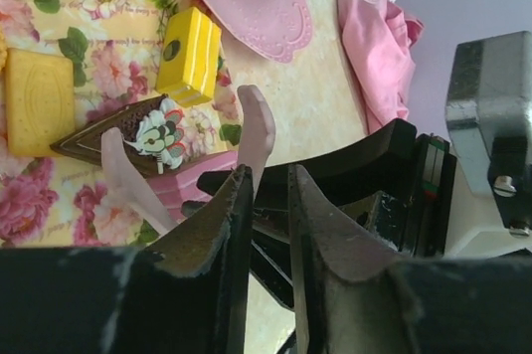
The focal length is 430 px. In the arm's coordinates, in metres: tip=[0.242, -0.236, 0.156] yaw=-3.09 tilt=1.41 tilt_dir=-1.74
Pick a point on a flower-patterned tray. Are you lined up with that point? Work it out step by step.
Flower-patterned tray: at (21, 201)
Spot straight below the gripper: (58, 220)
Gap right in the picture ≈ -0.021 m
Gap up in the picture ≈ 0.006 m
Picture right, in the arm's axes = (cos(yaw), sin(yaw)) = (cos(-3.09), sin(-3.09)) = (-0.999, -0.052)
Picture up, in the arm's axes = (-sin(yaw), cos(yaw)) = (0.052, -0.999)
Move = gap right * picture right + gap up * picture up = -0.021 * (-0.999, -0.052) + 0.006 * (0.052, -0.999) = (0.021, -0.005) m
Target = tip + move = (0.242, -0.236) + (0.021, -0.005) = (0.263, -0.241) m
Distance to move = sqrt(0.021^2 + (-0.005)^2) = 0.022 m
Lined up (within 0.02 m)? 0.022 >= 0.02, so no
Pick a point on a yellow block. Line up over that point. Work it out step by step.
Yellow block: at (187, 72)
Spot straight below the gripper: (58, 220)
Gap right in the picture ≈ 0.055 m
Gap up in the picture ≈ 0.106 m
Picture right, in the arm's axes = (cos(yaw), sin(yaw)) = (cos(-3.09), sin(-3.09)) = (-0.999, -0.052)
Picture up, in the arm's axes = (-sin(yaw), cos(yaw)) = (0.052, -0.999)
Move = gap right * picture right + gap up * picture up = 0.055 * (-0.999, -0.052) + 0.106 * (0.052, -0.999) = (-0.049, -0.109) m
Target = tip + move = (0.242, -0.236) + (-0.049, -0.109) = (0.193, -0.345) m
Distance to move = sqrt((-0.049)^2 + (-0.109)^2) = 0.120 m
Already lined up (within 0.02 m)? 0.120 >= 0.02, so no
